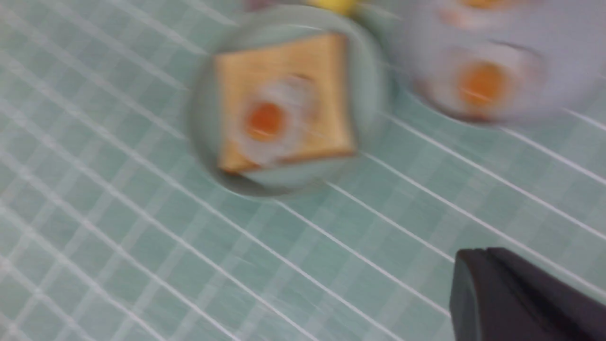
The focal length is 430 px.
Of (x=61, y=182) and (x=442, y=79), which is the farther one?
(x=61, y=182)

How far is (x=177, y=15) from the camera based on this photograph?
456mm

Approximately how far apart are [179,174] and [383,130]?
0.663 feet

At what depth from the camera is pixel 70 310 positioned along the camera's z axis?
41.2cm

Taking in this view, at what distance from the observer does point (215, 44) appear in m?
0.43

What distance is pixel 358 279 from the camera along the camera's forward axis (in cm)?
37.9

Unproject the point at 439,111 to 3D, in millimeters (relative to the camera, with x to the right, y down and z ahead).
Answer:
(115, -60, 388)

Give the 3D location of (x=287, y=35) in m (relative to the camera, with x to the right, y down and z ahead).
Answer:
(-0.024, -0.141, 0.424)

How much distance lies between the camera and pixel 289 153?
0.38 m

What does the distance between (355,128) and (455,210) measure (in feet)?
0.38

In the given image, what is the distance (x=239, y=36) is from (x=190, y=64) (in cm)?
5.9

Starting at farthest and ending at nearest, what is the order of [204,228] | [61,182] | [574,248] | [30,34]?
[30,34] > [61,182] > [204,228] > [574,248]

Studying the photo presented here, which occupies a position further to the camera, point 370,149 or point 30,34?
point 30,34

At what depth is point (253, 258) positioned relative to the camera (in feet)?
1.30

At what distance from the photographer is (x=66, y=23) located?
477 millimetres

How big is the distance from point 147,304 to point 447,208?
0.29 m

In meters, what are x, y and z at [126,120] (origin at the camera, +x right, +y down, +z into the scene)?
(-0.190, -0.060, 0.443)

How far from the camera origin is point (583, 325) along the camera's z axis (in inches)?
3.24

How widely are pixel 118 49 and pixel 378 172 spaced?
1.003ft

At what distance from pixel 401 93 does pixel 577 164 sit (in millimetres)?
161

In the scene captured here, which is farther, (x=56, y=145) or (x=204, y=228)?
(x=56, y=145)

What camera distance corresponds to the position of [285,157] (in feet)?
1.25

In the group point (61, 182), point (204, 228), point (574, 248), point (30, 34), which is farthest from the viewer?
point (30, 34)
